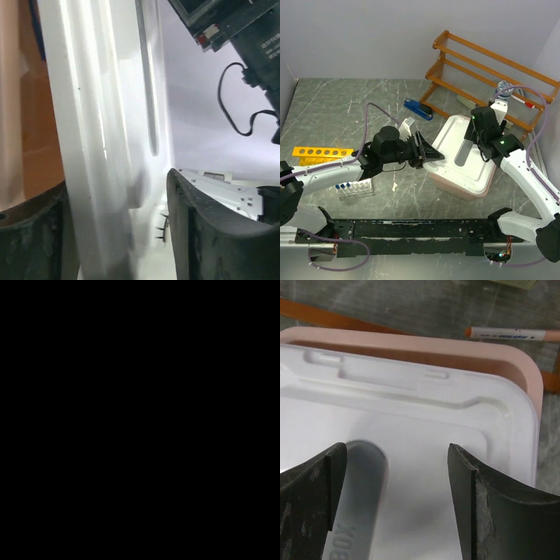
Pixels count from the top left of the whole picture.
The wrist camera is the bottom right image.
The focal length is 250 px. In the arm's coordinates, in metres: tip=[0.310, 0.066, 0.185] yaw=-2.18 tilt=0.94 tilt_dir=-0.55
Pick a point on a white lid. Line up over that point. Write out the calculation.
White lid: at (416, 414)
Going straight down, the gripper lands at: (398, 449)
Error right in the image ≈ 0.011 m
Error up in the image ≈ 0.022 m
Image right, in the arm's axes = (cos(yaw), sin(yaw)) = (cos(-2.18), sin(-2.18)) = (-0.572, -0.820)
Image up, in the arm's axes = (-sin(yaw), cos(yaw)) = (0.820, -0.572)
Move = error right · image right + error up · image up = 0.011 · (-0.572, -0.820) + 0.022 · (0.820, -0.572) = (0.012, -0.022) m
New position = tip + move = (0.310, 0.066) + (0.012, -0.022) = (0.322, 0.044) m
Length of the move = √(0.012² + (-0.022)²) = 0.025 m
Lined up before the move (within 0.02 m)? 0.025 ≥ 0.02, so no
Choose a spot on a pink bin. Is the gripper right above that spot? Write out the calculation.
Pink bin: at (405, 343)
Going straight down, the gripper lands at: (398, 449)
Error right in the image ≈ 0.002 m
Error up in the image ≈ 0.077 m
Image right, in the arm's axes = (cos(yaw), sin(yaw)) = (cos(-2.18), sin(-2.18)) = (-0.572, -0.820)
Image up, in the arm's axes = (-sin(yaw), cos(yaw)) = (0.820, -0.572)
Move = error right · image right + error up · image up = 0.002 · (-0.572, -0.820) + 0.077 · (0.820, -0.572) = (0.062, -0.046) m
New position = tip + move = (0.310, 0.066) + (0.062, -0.046) = (0.372, 0.020) m
Length of the move = √(0.062² + (-0.046)²) = 0.077 m
Lined up (within 0.02 m)? 0.077 ≥ 0.02, so no
